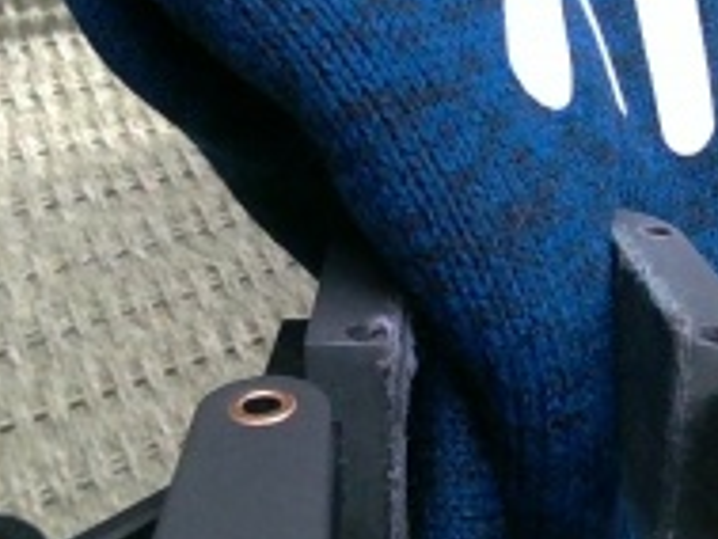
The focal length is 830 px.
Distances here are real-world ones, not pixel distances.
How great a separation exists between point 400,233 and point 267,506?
1.26 inches

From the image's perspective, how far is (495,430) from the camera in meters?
0.09

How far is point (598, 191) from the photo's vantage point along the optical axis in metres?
0.09

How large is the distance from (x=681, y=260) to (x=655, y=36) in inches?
1.63

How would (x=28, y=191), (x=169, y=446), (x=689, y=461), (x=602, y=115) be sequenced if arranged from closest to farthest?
(x=689, y=461), (x=602, y=115), (x=169, y=446), (x=28, y=191)

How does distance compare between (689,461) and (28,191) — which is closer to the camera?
(689,461)

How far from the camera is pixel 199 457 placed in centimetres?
6.8

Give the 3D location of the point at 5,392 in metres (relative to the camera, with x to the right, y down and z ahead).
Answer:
(-0.110, 0.038, 0.271)

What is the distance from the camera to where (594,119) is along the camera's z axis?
9.4cm

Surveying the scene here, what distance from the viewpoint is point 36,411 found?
27.0 centimetres

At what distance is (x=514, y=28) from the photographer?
89 mm

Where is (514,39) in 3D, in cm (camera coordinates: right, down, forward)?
(1.7, -2.5, 8.8)

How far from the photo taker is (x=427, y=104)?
0.08 meters

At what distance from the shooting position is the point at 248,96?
9.8 cm

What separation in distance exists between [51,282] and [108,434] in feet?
0.19

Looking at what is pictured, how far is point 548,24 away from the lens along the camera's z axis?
91 millimetres

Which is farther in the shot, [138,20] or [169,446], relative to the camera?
[169,446]

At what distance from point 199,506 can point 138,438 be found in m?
0.22

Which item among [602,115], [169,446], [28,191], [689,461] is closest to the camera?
[689,461]

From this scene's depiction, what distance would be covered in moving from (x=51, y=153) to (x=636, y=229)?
0.900 feet

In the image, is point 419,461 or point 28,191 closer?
point 419,461

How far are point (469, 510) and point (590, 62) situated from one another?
0.175ft

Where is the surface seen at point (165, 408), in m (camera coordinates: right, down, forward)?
(-0.063, 0.045, 0.281)
